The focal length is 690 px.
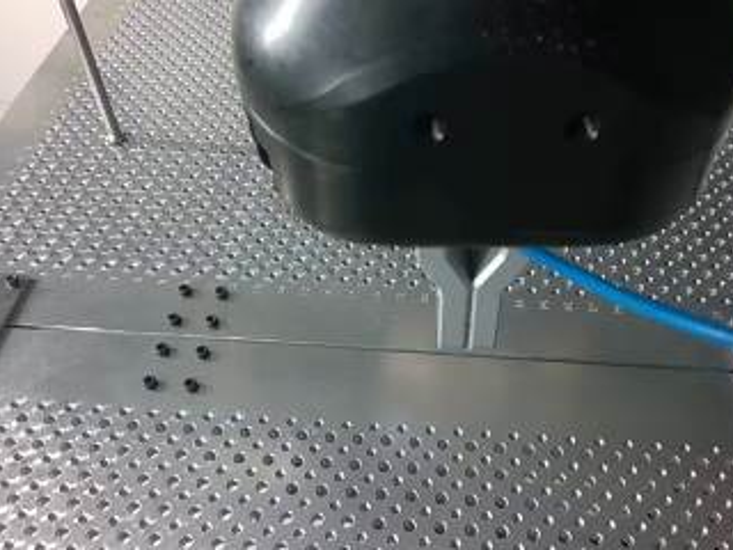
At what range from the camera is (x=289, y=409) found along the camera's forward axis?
1.672 feet

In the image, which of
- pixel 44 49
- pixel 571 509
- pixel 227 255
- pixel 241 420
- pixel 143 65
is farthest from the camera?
pixel 44 49

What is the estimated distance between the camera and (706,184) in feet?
2.167

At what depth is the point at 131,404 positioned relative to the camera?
51.7 centimetres

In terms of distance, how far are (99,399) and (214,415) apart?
8.6 centimetres

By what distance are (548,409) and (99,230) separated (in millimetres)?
419

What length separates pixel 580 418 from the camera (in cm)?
49.4

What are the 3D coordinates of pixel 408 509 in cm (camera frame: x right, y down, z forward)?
(2.8, 15.5, 45.3)

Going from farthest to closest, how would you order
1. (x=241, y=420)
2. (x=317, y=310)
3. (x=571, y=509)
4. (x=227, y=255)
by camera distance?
(x=227, y=255)
(x=317, y=310)
(x=241, y=420)
(x=571, y=509)

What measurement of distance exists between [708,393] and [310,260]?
0.338 metres

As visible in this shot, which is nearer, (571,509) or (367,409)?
(571,509)

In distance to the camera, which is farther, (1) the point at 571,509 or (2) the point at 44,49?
(2) the point at 44,49

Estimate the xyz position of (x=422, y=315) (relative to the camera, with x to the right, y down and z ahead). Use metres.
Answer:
(0.046, 0.033, 0.564)

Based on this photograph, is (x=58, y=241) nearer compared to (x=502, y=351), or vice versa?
(x=502, y=351)

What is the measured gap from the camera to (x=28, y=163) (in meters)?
0.707

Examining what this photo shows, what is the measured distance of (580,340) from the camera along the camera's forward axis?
0.542m

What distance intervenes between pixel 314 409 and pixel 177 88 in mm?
446

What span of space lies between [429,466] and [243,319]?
0.637 ft

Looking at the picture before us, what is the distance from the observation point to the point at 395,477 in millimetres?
470

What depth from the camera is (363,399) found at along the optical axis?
0.512 m

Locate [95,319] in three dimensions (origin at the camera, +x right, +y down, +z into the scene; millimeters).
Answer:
(-215, 36, 572)

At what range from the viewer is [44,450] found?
1.621ft

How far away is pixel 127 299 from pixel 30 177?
0.649 feet
